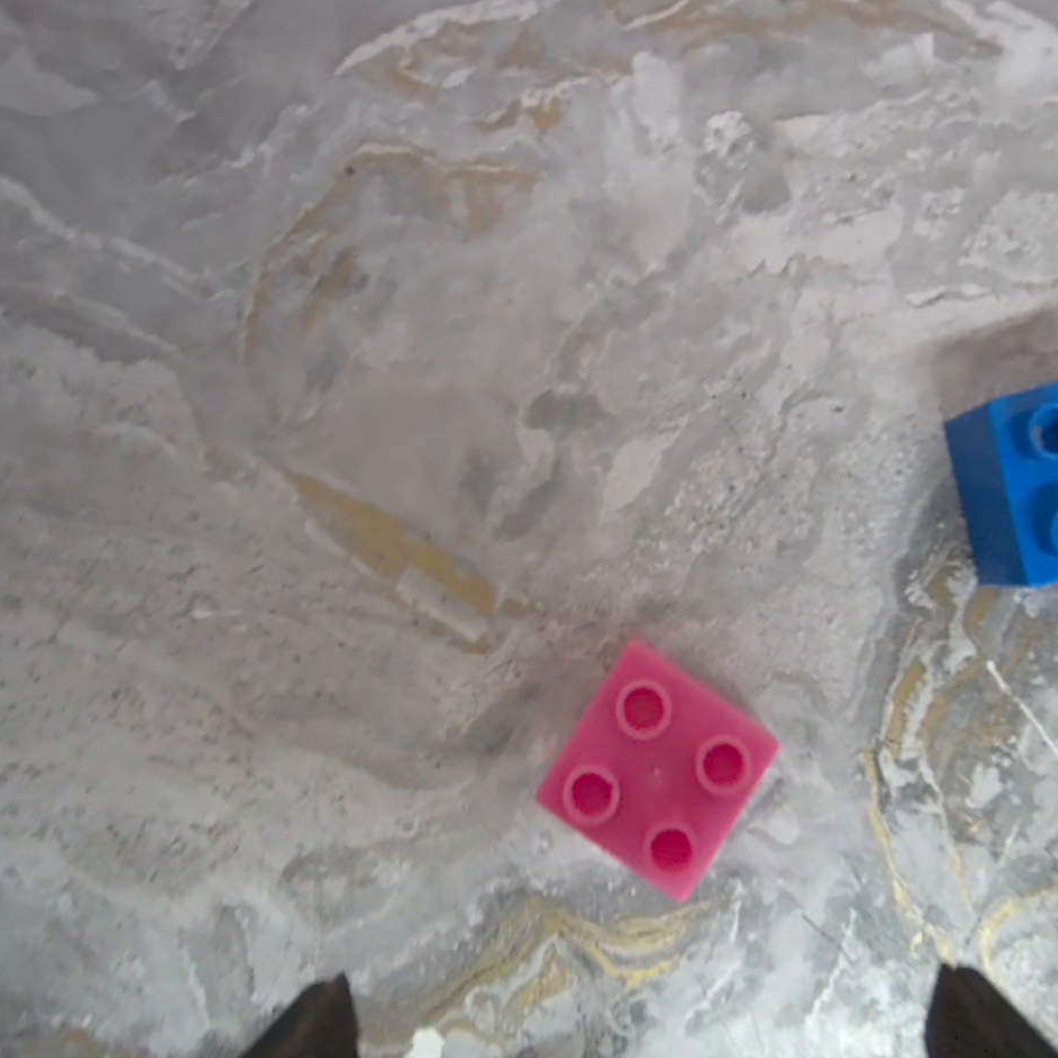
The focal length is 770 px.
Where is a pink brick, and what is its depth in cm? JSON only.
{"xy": [652, 781], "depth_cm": 13.2}
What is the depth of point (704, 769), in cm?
12.8
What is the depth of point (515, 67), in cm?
14.9
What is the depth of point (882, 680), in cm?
15.1
